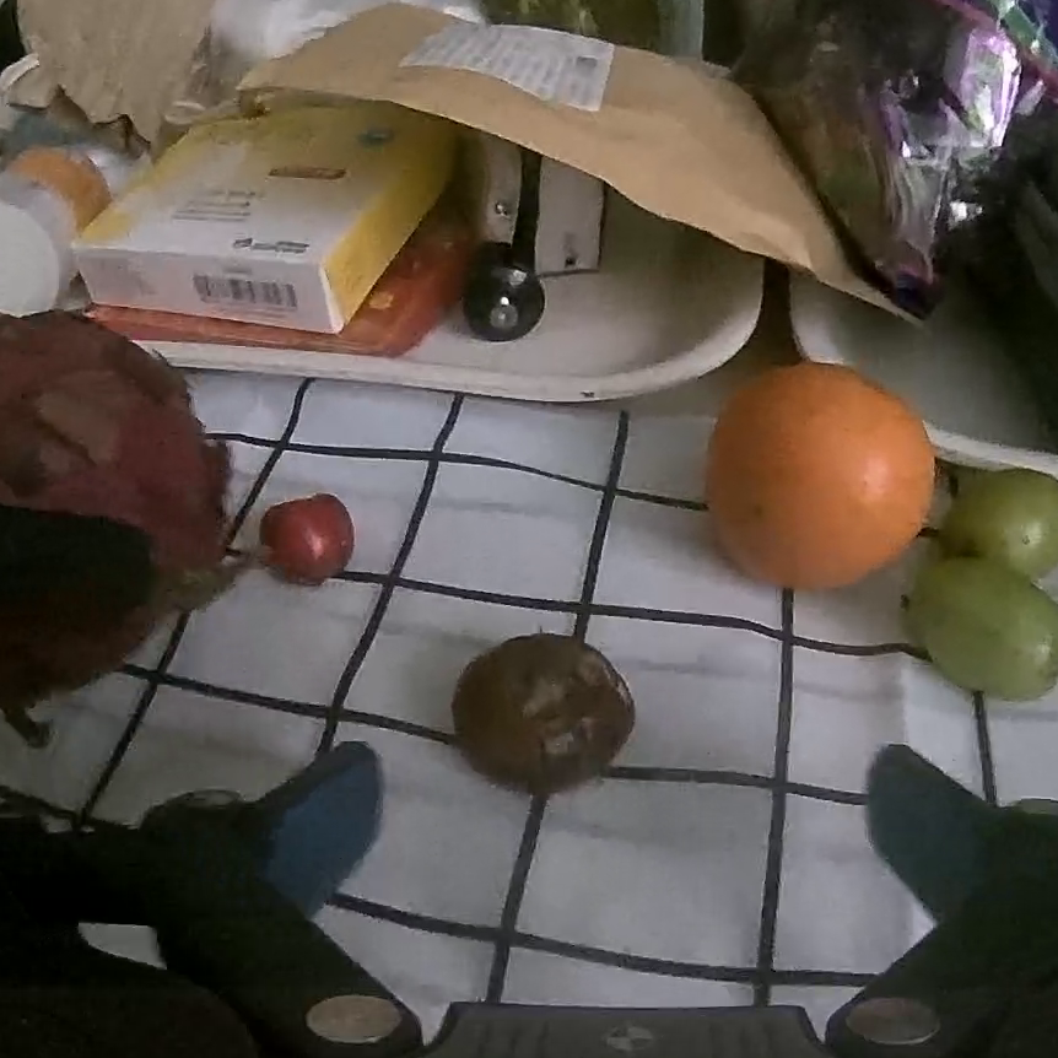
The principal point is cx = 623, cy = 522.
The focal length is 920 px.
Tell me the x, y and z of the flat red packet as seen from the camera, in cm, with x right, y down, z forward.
(-7.2, -6.9, 27.6)
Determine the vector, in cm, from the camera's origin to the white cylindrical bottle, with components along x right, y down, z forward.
(-20.9, -9.6, 25.0)
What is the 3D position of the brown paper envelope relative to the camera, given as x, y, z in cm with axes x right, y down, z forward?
(-1.2, -10.8, 22.5)
